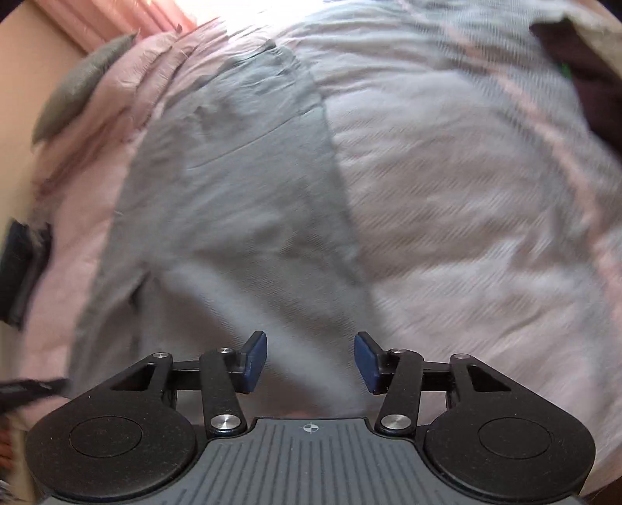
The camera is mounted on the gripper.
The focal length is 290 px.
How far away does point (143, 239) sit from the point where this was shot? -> 41.9cm
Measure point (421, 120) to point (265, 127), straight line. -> 24.1cm
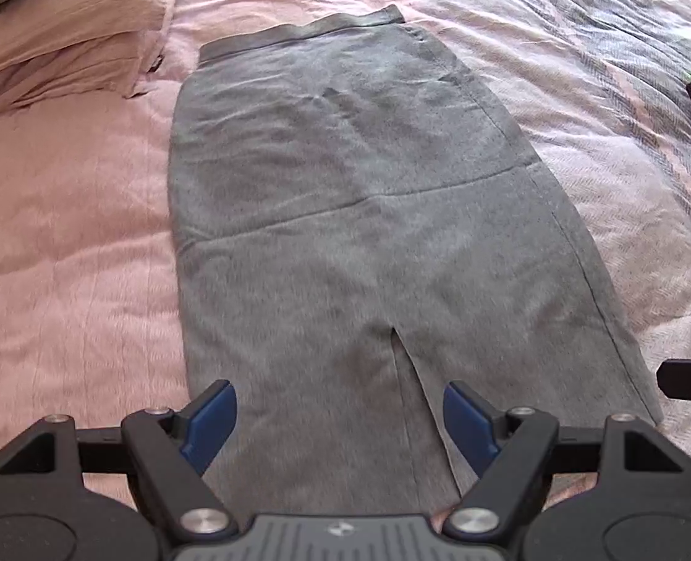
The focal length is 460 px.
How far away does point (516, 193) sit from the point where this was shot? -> 50.3cm
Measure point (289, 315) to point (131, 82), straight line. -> 45.3cm
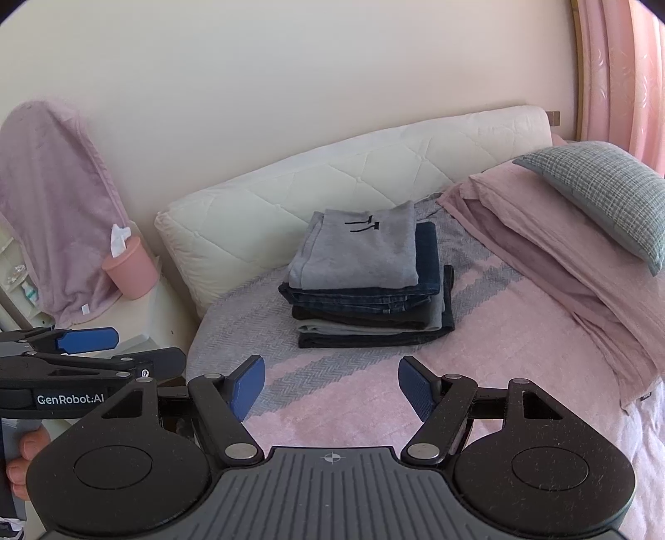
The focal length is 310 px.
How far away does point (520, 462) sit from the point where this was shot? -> 4.8cm
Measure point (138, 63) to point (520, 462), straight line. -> 99.9cm
